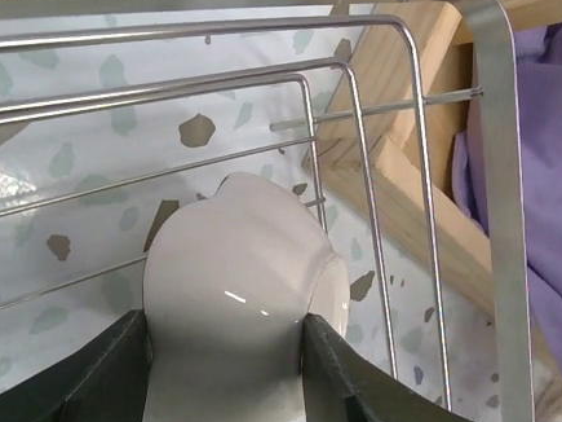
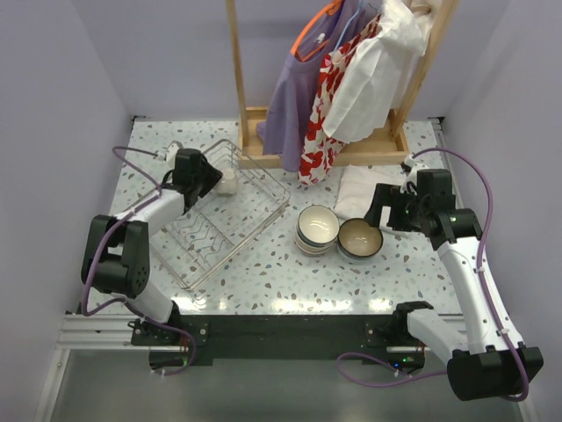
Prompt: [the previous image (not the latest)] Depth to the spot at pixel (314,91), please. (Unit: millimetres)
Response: 271 mm

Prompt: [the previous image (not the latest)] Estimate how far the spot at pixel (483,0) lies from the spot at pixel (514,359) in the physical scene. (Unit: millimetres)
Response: 134 mm

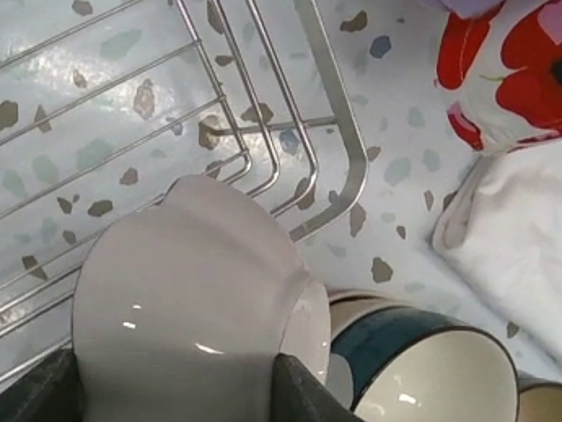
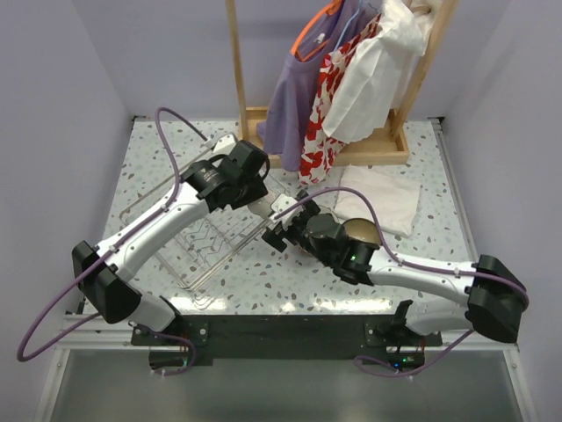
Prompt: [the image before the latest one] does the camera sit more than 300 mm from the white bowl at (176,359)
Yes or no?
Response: no

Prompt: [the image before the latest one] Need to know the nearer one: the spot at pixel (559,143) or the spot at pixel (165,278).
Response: the spot at pixel (165,278)

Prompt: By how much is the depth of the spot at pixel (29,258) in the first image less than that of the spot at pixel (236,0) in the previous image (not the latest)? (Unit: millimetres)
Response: 168 mm

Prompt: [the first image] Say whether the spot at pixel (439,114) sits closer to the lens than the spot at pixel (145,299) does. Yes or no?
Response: no

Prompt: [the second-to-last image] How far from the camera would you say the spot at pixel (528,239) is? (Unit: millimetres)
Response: 433 mm

